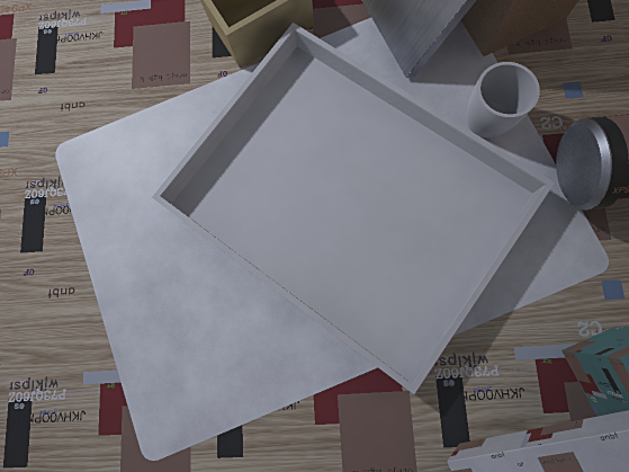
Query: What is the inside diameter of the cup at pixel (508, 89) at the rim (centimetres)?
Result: 4
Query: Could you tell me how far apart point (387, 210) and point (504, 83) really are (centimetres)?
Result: 15
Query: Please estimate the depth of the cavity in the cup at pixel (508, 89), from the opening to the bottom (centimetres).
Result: 5
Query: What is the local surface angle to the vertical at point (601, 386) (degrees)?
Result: 0
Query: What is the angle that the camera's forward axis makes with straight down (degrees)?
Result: 12
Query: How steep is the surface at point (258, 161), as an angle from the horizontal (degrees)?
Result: 0
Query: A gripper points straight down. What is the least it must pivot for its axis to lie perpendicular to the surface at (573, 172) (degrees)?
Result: 90
